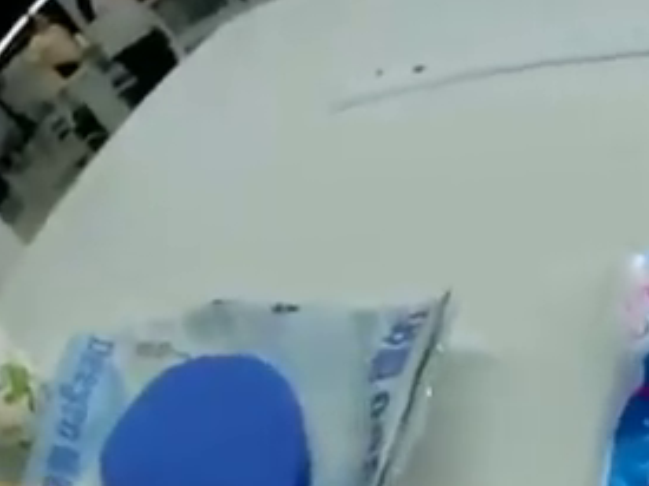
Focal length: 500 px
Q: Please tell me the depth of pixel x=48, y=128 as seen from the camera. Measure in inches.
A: 158.2 inches
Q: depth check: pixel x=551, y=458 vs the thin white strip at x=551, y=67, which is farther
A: The thin white strip at x=551, y=67
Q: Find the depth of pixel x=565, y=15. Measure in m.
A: 0.331 metres
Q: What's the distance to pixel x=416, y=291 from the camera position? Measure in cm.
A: 19.9 centimetres
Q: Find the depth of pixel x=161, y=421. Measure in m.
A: 0.195 metres
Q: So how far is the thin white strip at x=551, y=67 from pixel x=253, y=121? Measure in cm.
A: 25.1 centimetres
